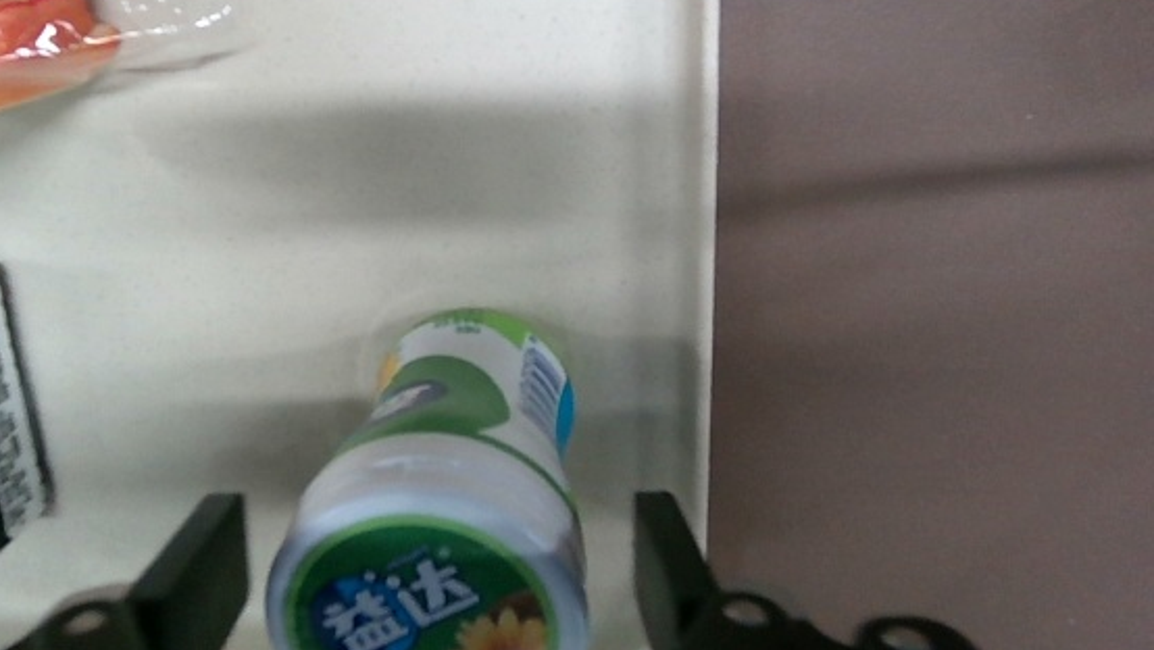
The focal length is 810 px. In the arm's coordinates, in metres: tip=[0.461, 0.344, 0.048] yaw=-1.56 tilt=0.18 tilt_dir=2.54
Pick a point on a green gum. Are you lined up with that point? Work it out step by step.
Green gum: at (436, 588)
Spot straight below the gripper: (446, 512)
Offset right in the image ~ 0.003 m
Offset up in the image ~ 0.004 m
Image right, in the arm's axes = (cos(yaw), sin(yaw)) = (cos(-1.56), sin(-1.56)) = (0.011, -1.000)
Image up, in the arm's axes = (-sin(yaw), cos(yaw)) = (1.000, 0.011)
Move = offset right * image right + offset up * image up = 0.003 * (0.011, -1.000) + 0.004 * (1.000, 0.011) = (0.004, -0.003) m
Goal = tip + move = (0.461, 0.344) + (0.004, -0.003) = (0.465, 0.341) m
Distance to move = sqrt(0.004**2 + (-0.003)**2) = 0.005 m
Lined up (within 0.02 m)? 0.005 < 0.02, so yes
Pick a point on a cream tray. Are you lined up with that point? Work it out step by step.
Cream tray: at (490, 46)
Spot straight below the gripper: (446, 512)
Offset right in the image ~ 0.004 m
Offset up in the image ~ 0.085 m
Image right, in the arm's axes = (cos(yaw), sin(yaw)) = (cos(-1.56), sin(-1.56)) = (0.011, -1.000)
Image up, in the arm's axes = (-sin(yaw), cos(yaw)) = (1.000, 0.011)
Move = offset right * image right + offset up * image up = 0.004 * (0.011, -1.000) + 0.085 * (1.000, 0.011) = (0.085, -0.003) m
Goal = tip + move = (0.461, 0.344) + (0.085, -0.003) = (0.546, 0.341) m
Distance to move = sqrt(0.085**2 + (-0.003)**2) = 0.085 m
Lined up (within 0.02 m)? 0.085 >= 0.02, so no
